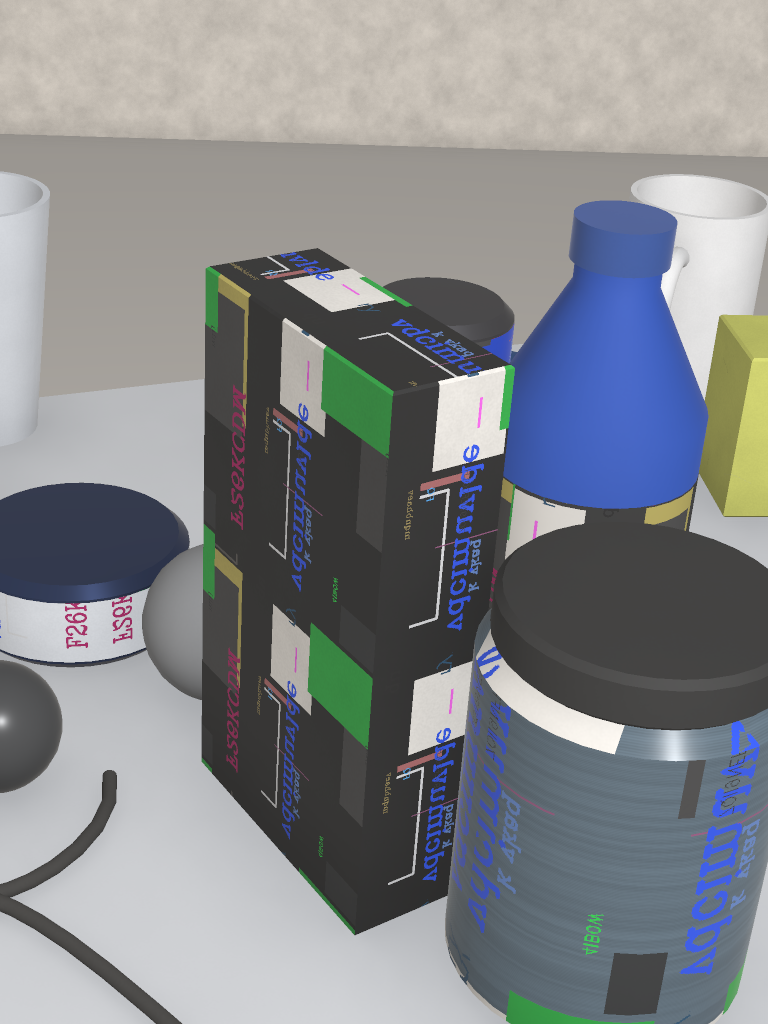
The image puts pixel (198, 424) at a depth of 77cm.
The depth of the can at (80, 571) is 59cm.
The direct distance between the box at (344, 570) and the jar at (613, 780) works out to 9cm.
The jar at (613, 780) sits 40cm from the camera.
Out of pixel (682, 625) and pixel (685, 50), the one further from the camera is pixel (685, 50).
The distance between the lens and the box at (344, 570) is 44cm.
